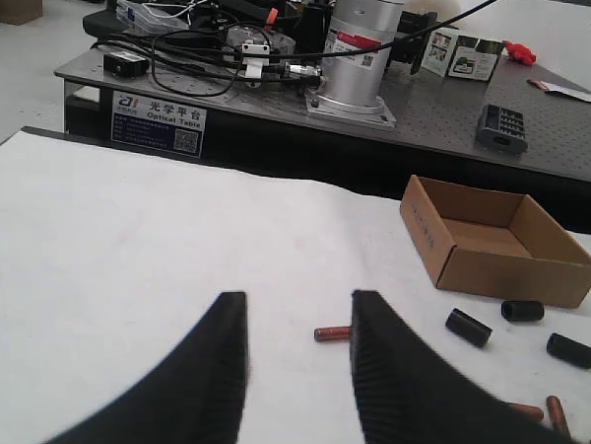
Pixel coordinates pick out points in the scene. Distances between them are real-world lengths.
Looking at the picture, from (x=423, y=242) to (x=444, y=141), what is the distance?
234mm

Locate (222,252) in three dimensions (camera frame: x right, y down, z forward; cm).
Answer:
(-6.7, 2.7, 44.4)

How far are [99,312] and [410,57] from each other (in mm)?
912

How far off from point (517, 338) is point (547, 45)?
1416mm

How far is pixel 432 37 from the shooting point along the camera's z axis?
43.84 inches

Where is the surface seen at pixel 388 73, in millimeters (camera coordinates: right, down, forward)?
(197, -313, 1014)

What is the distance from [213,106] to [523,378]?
1.459 ft

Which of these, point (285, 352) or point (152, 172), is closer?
point (285, 352)

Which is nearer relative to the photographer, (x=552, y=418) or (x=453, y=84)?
(x=552, y=418)

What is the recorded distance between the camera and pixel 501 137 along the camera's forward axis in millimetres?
693

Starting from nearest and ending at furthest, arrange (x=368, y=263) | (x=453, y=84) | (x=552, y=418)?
(x=552, y=418), (x=368, y=263), (x=453, y=84)

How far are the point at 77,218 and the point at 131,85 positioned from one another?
0.709ft

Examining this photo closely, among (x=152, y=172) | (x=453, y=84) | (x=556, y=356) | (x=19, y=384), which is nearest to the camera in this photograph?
(x=19, y=384)

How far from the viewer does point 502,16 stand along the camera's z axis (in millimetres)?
1603

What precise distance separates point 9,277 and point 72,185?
5.83 inches

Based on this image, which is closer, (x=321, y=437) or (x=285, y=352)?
(x=321, y=437)

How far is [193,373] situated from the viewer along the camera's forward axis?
8.2cm

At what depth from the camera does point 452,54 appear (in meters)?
1.074

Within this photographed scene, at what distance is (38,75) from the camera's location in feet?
8.553

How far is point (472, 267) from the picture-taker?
0.451 meters

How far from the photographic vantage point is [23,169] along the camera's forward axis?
0.494m

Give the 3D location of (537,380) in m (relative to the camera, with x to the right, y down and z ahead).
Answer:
(0.187, 0.122, 0.388)

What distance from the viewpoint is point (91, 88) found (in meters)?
0.573
